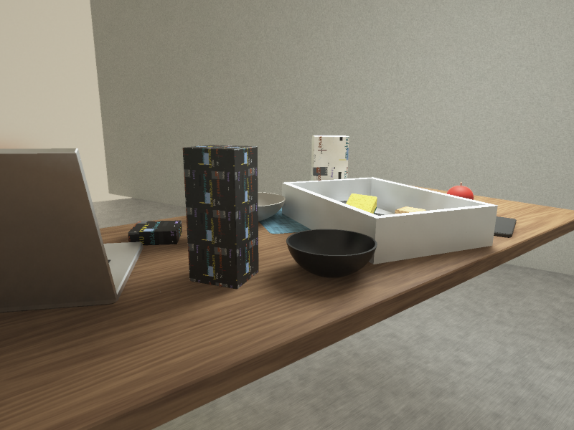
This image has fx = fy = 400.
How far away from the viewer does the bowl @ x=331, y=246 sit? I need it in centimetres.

64.6 cm

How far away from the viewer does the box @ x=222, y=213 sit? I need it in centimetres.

51.2 cm

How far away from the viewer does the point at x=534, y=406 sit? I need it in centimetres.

141.4 cm

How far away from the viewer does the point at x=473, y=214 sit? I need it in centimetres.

68.7 cm

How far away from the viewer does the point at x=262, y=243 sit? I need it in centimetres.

72.9 cm

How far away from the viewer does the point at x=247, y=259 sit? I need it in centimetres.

55.1 cm

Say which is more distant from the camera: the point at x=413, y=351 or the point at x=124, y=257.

the point at x=413, y=351

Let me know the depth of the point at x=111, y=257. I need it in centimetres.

61.3 cm

